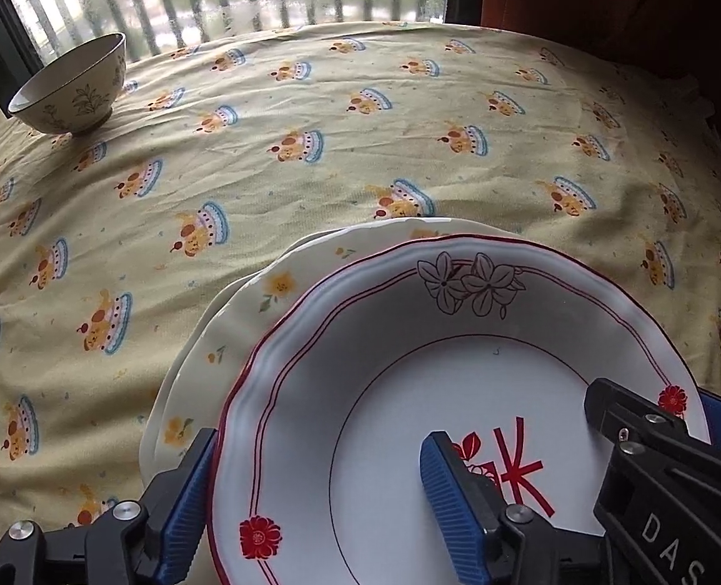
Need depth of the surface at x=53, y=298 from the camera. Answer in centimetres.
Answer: 18.7 centimetres
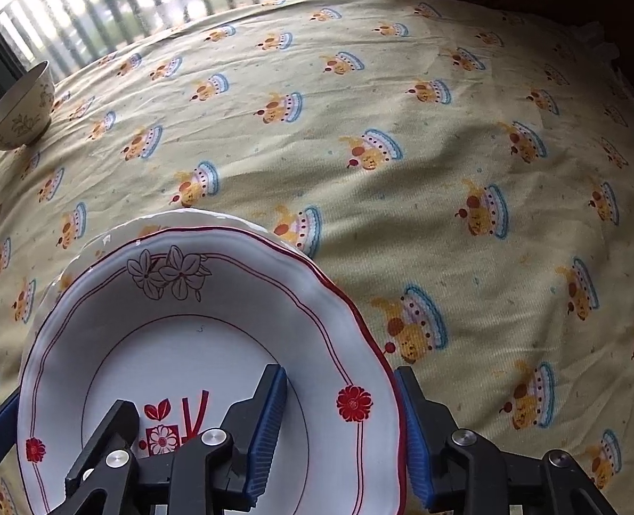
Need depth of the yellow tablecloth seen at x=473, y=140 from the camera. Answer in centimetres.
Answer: 20.1 centimetres
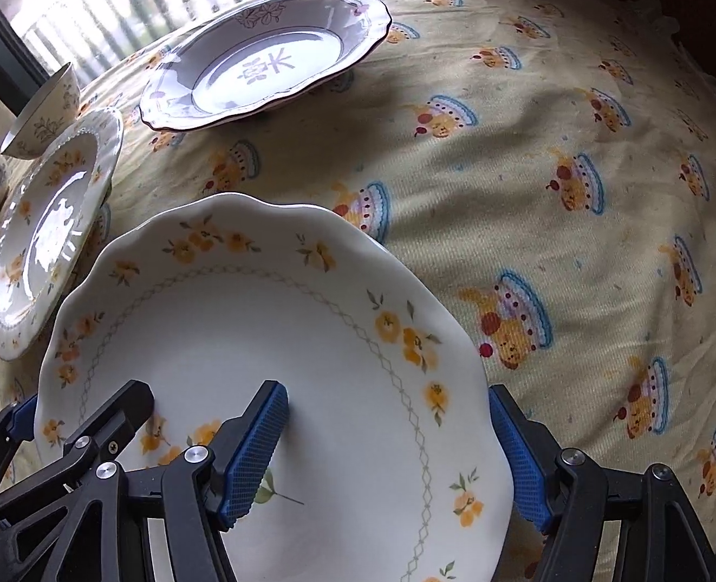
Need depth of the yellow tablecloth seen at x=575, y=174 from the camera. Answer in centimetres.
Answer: 14.0 centimetres
